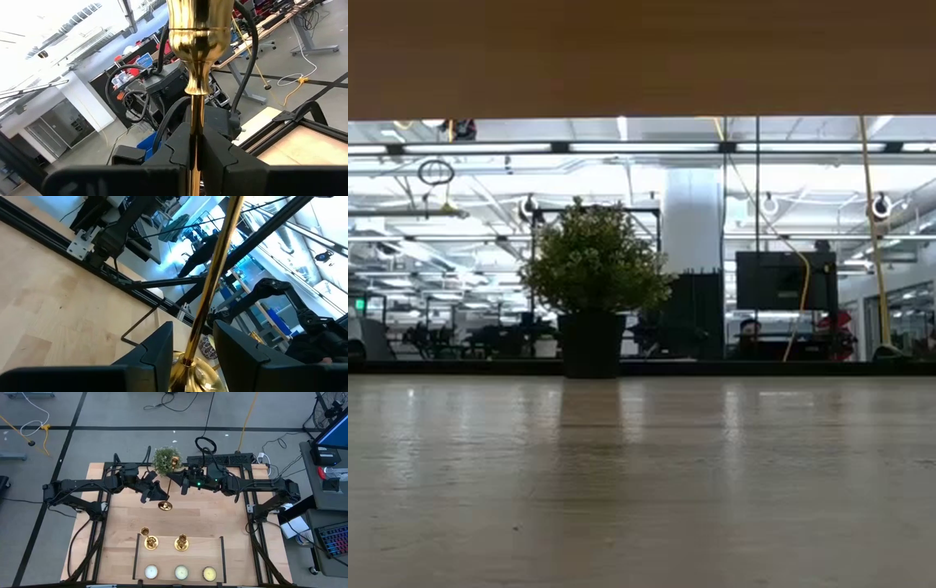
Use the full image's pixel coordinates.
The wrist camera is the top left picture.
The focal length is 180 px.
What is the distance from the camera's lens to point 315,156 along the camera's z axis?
461mm

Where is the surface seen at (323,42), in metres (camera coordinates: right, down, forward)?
(2.239, -0.851, 2.630)

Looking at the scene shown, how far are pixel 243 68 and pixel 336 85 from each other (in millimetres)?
1894

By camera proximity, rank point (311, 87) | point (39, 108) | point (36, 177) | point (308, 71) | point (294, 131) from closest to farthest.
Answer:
point (36, 177) < point (294, 131) < point (311, 87) < point (308, 71) < point (39, 108)

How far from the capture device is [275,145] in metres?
0.568

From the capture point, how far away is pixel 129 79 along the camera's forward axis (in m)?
2.537

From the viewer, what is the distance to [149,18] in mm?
4988

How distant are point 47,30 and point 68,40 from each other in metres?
0.586

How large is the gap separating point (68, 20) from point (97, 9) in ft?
2.120

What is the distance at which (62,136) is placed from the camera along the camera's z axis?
5.158 metres

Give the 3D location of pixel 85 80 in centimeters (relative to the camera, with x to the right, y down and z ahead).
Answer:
(-253.5, -52.5, 501.2)

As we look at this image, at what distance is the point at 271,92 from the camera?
7.808 feet

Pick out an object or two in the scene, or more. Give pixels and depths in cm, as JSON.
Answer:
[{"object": "cup", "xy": [199, 22], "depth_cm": 7.2}]

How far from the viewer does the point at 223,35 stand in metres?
0.076

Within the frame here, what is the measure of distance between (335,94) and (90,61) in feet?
17.102

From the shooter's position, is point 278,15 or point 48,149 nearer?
point 278,15

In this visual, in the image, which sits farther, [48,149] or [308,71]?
[48,149]

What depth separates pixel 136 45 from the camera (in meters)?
4.265
